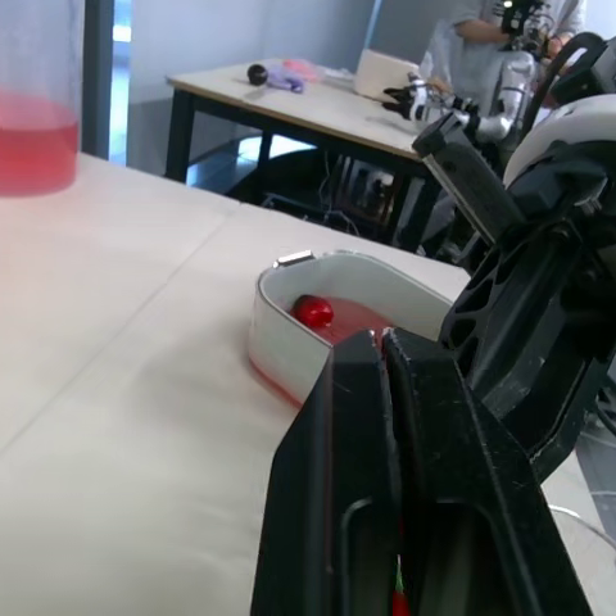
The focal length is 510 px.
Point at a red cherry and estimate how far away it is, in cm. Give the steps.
Location: (312, 311)
Opposite edges: (293, 311), (333, 311)
Size in the image = 333 - 293 = 40 px
Physical size ≈ 3.3 cm
Distance = focal length × physical size / size in the image = 510 × 3.3 / 40 = 42.1 cm
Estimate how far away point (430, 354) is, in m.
0.077
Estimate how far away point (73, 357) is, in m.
0.359
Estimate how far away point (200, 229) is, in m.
0.595
